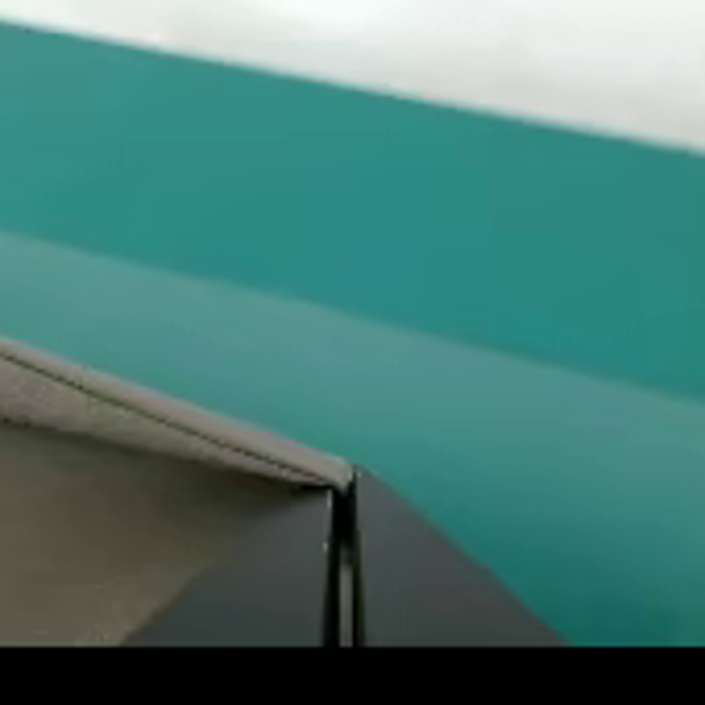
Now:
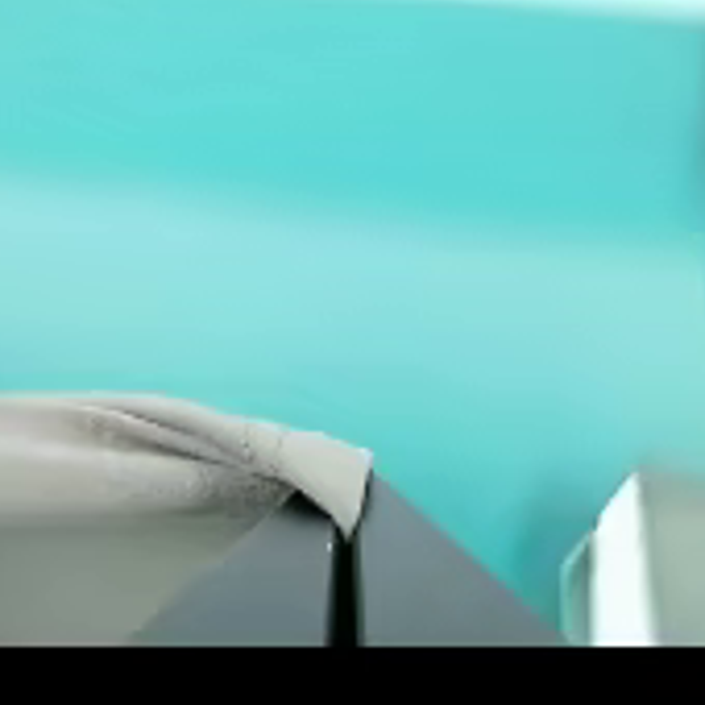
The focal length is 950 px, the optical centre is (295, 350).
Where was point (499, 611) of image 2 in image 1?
on the gripper
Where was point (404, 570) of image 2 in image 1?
on the gripper
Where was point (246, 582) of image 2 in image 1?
on the gripper
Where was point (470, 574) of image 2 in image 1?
on the gripper
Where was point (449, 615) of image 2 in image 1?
on the gripper
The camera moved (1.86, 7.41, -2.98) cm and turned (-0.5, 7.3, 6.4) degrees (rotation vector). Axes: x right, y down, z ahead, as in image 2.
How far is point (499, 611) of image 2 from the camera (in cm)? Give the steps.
Match in image 1: it moves with the camera, so can't triangulate
Estimated depth ~ 11.4 cm
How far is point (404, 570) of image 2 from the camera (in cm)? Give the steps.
Match in image 1: it moves with the camera, so can't triangulate
Estimated depth ~ 12.6 cm
